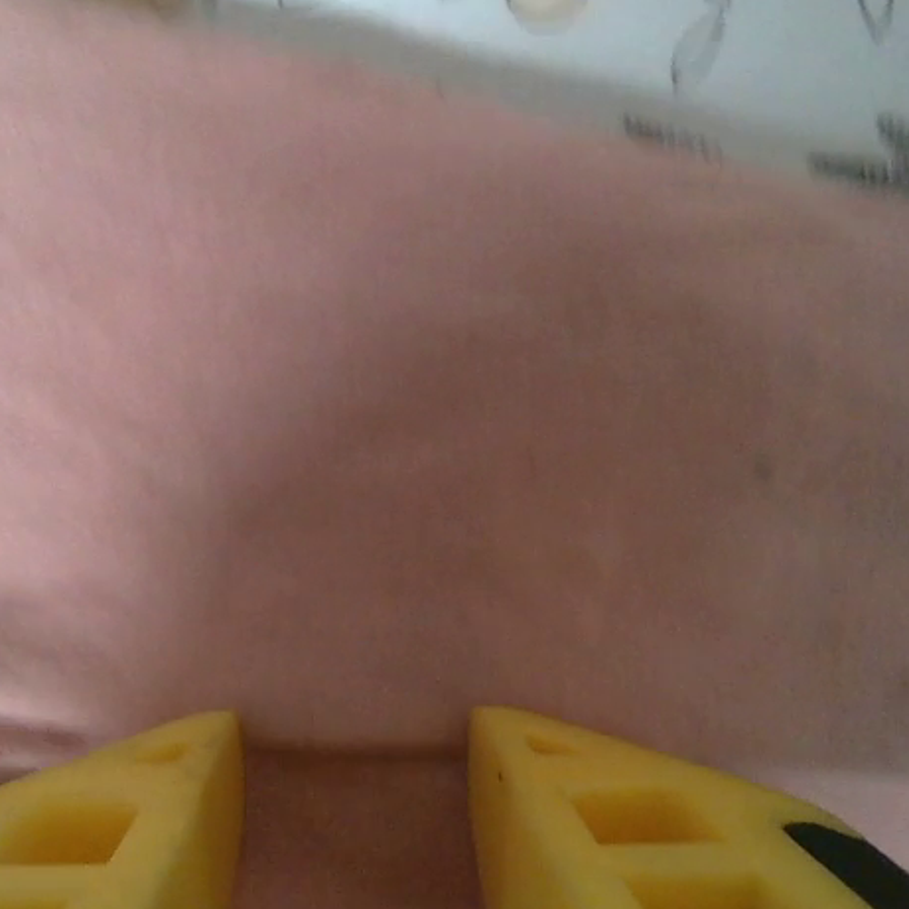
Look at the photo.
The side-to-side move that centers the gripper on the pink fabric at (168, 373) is 22 millimetres to the left.
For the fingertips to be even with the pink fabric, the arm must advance 18 millimetres.
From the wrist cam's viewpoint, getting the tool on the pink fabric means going up.
